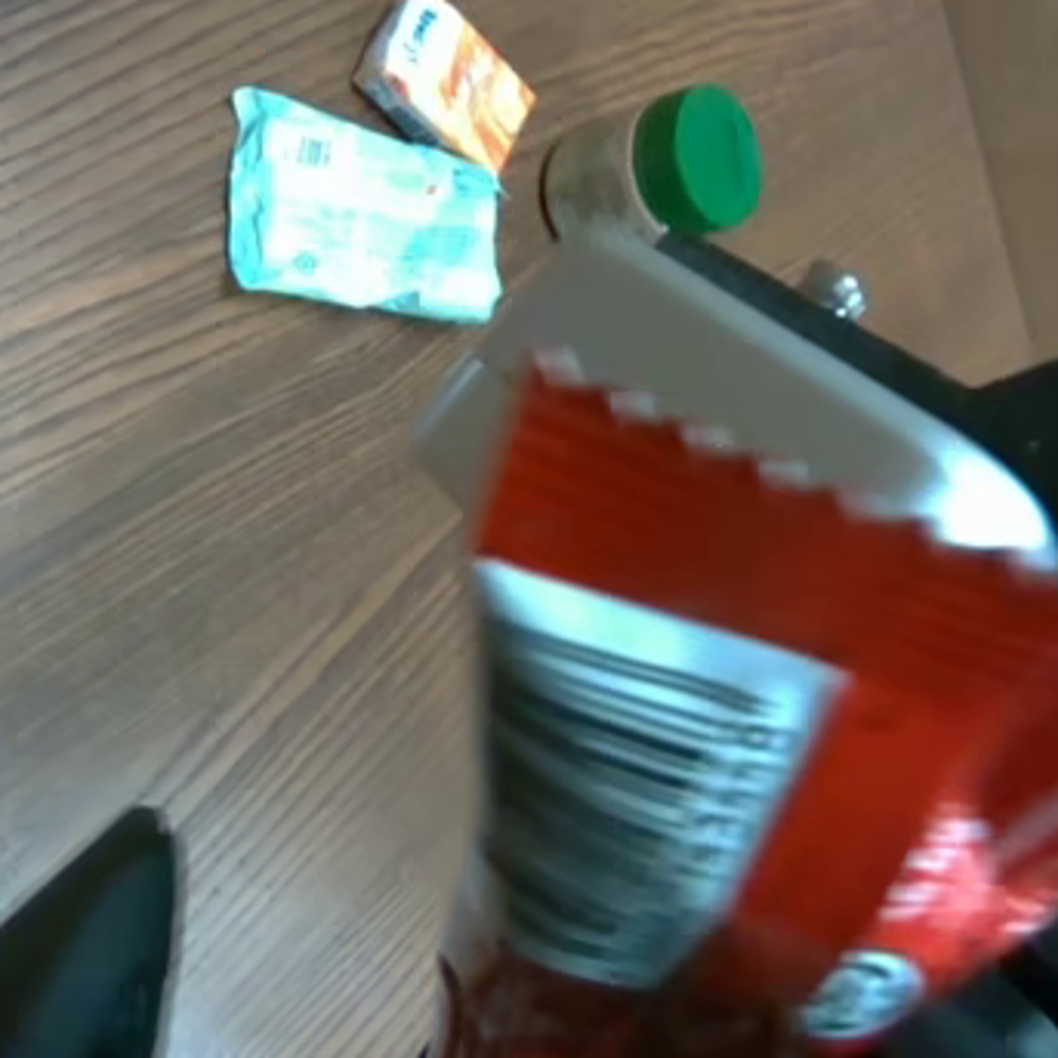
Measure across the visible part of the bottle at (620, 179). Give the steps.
Actual size ≈ 10.0 cm
Endpoints: (546, 198), (756, 146)
Apparent size = √((756 − 546)² + (198 − 146)²) = 216 px
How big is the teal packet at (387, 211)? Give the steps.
Actual size ≈ 11.3 cm
Endpoints: (233, 185), (494, 230)
Apparent size = √((494 − 233)² + (230 − 185)²) = 265 px
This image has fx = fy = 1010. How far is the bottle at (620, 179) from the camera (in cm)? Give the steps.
Distance = focal length × actual size / apparent size = 1010 × 10.0 / 216 = 46.8 cm
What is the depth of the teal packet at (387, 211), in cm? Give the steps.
Distance = focal length × actual size / apparent size = 1010 × 11.3 / 265 = 43.1 cm
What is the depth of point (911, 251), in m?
0.737
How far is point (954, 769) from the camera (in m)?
0.050
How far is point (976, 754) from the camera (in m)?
0.050
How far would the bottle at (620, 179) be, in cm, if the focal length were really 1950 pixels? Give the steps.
Distance = focal length × actual size / apparent size = 1950 × 10.0 / 216 = 90.3 cm
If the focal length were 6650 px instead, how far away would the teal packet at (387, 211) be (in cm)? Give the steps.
Distance = focal length × actual size / apparent size = 6650 × 11.3 / 265 = 283.6 cm
